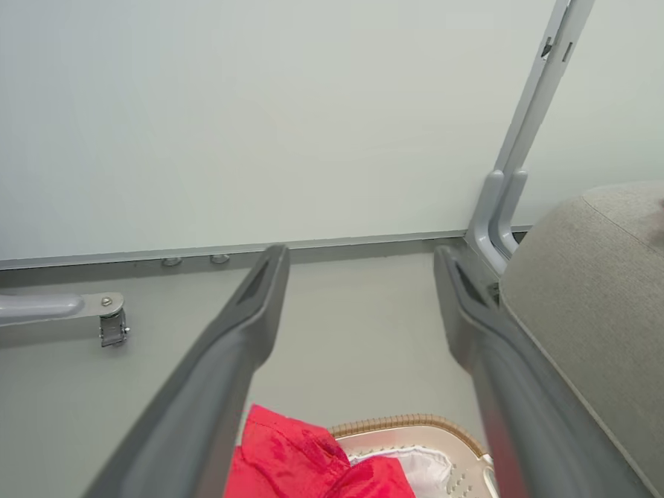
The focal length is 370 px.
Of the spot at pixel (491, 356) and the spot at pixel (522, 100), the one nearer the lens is the spot at pixel (491, 356).
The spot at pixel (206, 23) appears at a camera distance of 520 millimetres.
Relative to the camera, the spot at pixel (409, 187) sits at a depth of 766 millimetres.
